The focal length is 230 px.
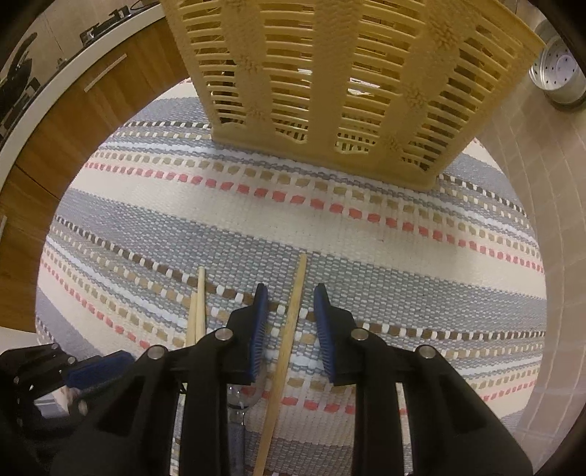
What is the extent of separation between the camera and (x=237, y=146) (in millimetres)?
162

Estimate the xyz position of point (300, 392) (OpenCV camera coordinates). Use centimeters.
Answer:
(0.5, 9.2, 11.2)

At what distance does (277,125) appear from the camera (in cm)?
13.0

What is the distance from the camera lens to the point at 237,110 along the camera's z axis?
128 millimetres

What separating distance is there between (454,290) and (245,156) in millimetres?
182

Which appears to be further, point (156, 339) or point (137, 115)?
point (137, 115)

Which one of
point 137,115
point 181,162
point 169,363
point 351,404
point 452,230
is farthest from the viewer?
point 137,115

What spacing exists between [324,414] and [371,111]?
0.177 m

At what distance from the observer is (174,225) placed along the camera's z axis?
14.4 centimetres

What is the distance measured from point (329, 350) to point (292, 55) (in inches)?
5.09

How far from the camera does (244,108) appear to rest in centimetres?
12.3

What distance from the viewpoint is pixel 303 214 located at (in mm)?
144

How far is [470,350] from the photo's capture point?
0.368ft

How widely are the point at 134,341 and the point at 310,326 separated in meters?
0.124

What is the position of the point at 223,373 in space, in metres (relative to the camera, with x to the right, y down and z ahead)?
(-0.023, 0.045, 0.062)

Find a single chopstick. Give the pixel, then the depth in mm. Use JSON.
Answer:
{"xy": [289, 341], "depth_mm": 120}

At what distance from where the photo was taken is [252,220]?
0.471 ft

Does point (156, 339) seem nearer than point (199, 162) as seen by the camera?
Yes
